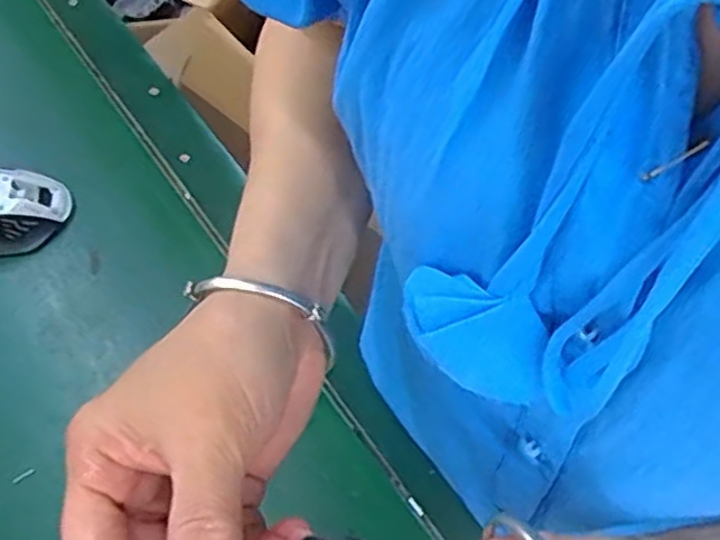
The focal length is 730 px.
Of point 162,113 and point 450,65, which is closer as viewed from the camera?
point 450,65

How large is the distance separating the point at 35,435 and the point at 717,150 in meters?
0.464

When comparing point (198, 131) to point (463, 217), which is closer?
point (463, 217)

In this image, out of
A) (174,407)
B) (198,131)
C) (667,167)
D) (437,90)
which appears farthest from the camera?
(198,131)

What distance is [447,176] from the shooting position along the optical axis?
0.683ft

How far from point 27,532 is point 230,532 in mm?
327

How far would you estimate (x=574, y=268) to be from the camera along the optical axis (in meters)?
0.201

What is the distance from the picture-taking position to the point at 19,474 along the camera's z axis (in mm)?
482

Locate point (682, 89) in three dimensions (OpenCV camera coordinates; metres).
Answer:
(0.072, -0.040, 0.165)

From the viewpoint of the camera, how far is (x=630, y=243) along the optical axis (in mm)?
189

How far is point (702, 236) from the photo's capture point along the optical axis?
0.177 metres

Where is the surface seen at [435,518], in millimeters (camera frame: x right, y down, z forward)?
(49, 161, 478)

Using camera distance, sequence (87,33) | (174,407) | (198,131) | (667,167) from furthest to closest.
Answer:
(87,33) → (198,131) → (174,407) → (667,167)

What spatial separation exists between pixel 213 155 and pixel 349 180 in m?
0.356

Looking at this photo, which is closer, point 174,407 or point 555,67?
point 555,67

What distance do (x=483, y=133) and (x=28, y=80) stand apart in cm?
84.6

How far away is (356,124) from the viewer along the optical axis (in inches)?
9.41

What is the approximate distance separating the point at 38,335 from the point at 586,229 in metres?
0.448

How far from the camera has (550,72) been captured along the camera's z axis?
180 mm

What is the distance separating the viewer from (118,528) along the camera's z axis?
22.5cm

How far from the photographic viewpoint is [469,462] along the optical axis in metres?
0.340

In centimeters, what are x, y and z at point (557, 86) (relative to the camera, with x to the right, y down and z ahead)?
(4.8, -4.5, 18.1)

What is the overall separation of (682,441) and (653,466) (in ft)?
0.070
